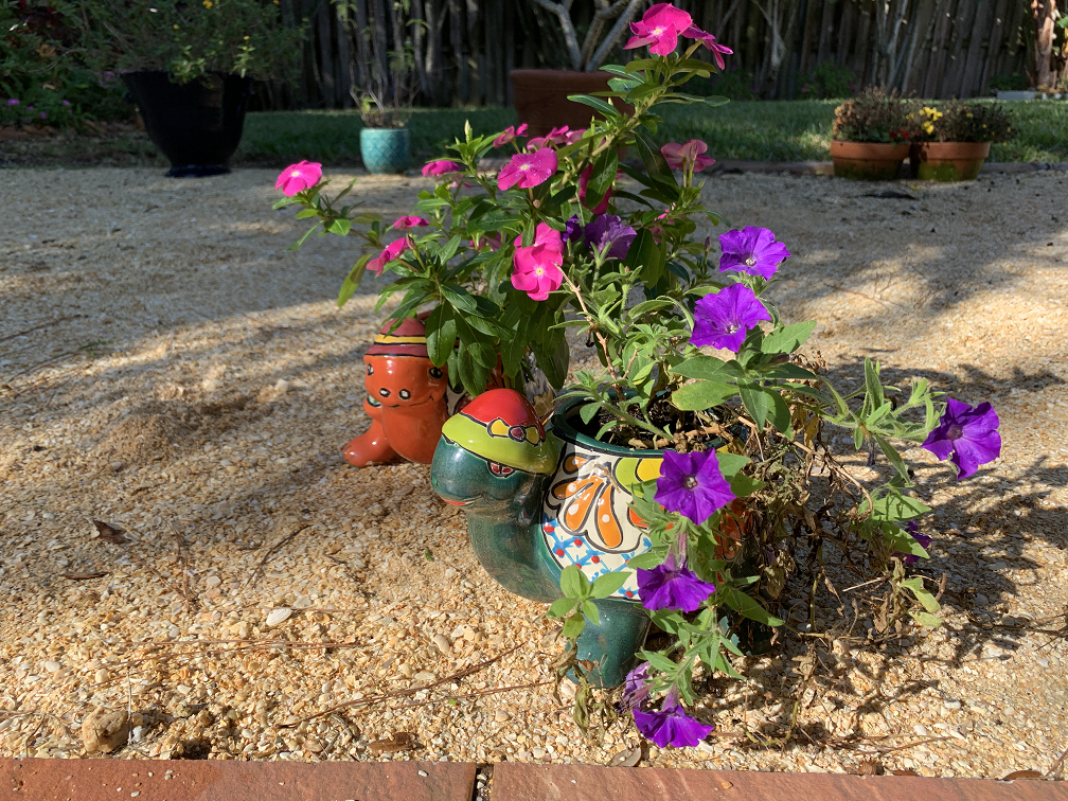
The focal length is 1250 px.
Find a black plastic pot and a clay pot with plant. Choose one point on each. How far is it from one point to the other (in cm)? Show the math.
Black plastic pot: at (192, 119), depth ≈ 275.2 cm
Clay pot with plant: at (956, 139), depth ≈ 262.2 cm
Difference in the image plane ≈ 164.4 cm
Depth difference = 275.2 - 262.2 = 13.0 cm
Total distance = sqrt(difference in the image plane^2 + depth difference^2) = sqrt(164.4^2 + 13.0^2) = 164.9 cm
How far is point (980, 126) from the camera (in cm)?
262.2
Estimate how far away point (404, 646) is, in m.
1.201
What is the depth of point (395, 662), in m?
1.187
